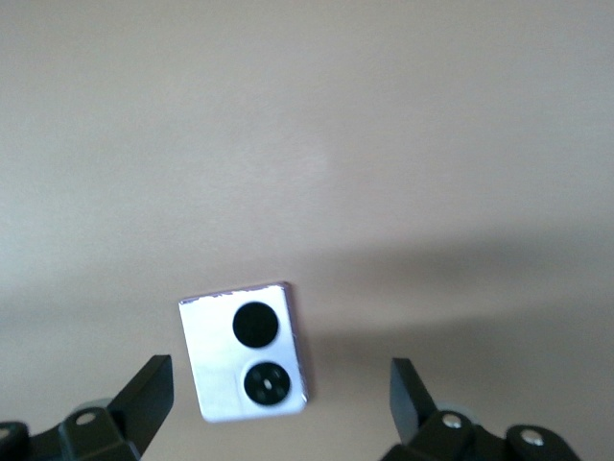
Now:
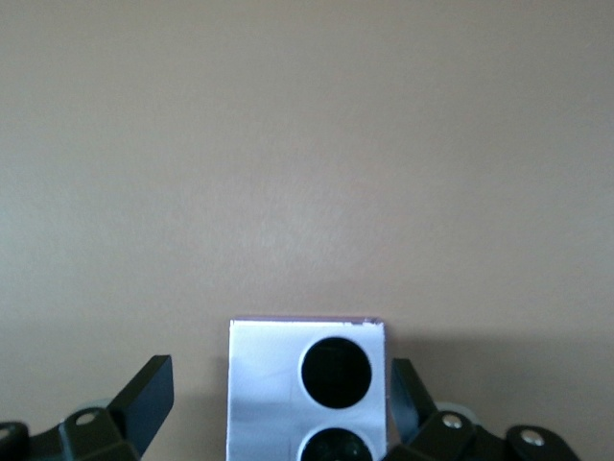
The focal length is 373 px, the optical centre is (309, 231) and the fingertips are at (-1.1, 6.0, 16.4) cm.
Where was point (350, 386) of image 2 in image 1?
[265, 333]
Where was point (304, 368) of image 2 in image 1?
[234, 325]
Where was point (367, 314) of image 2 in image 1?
[275, 280]
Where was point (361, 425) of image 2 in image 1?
[278, 357]
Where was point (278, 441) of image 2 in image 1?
[227, 376]
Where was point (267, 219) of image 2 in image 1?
[193, 222]
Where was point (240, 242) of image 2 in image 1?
[177, 243]
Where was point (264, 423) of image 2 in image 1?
[215, 366]
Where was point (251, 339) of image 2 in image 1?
[196, 313]
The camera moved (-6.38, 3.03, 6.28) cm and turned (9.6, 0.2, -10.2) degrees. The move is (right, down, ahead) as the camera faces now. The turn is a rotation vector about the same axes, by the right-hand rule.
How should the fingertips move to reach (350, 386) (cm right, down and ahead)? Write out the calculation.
In image 1: (265, 333)
Lens distortion: small
Without the rotation = (265, 333) rotated by (-9.6, -0.2, 10.2) degrees = (237, 393)
Shift in x = 237 - 350 = -113 px
Pixels from centre = 237 - 309 = -72 px
Depth = (focal length * move right - pixels from centre * move ahead) / shift = (373 * (-6.38) - (-72) * 6.28) / (-113) = (-2379.74 - (-452.16)) / (-113) = -1927.58 / (-113) = 17.1 cm
Right of the camera = (x - centre x) * depth / focal length = (350 - 309) * 17.1 / 373 = 1.9 cm
Down from the camera = (y - centre y) * depth / focal length = (386 - 231) * 17.1 / 373 = 7.1 cm
From the fingertips = (right, down, depth) - fingertips = (1.9, 7.1, 17.1) - (-1.1, 6.0, 16.4) = (3.0, 1.1, 0.7) cm
Between the fingers? maybe
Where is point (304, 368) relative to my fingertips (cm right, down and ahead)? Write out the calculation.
In image 1: (234, 325)
Lens distortion: small
Without the rotation = (234, 325) rotated by (-9.6, -0.2, 10.2) degrees = (206, 379)
Shift in x = 206 - 304 = -98 px
Pixels from centre = 206 - 309 = -103 px
Depth = (focal length * move right - pixels from centre * move ahead) / shift = (373 * (-6.38) - (-103) * 6.28) / (-98) = (-2379.74 - (-646.84)) / (-98) = -1732.9 / (-98) = 17.7 cm
Right of the camera = (x - centre x) * depth / focal length = (304 - 309) * 17.7 / 373 = -0.2 cm
Down from the camera = (y - centre y) * depth / focal length = (368 - 231) * 17.7 / 373 = 6.5 cm
From the fingertips = (right, down, depth) - fingertips = (-0.2, 6.5, 17.7) - (-1.1, 6.0, 16.4) = (0.9, 0.5, 1.3) cm
Between the fingers? maybe
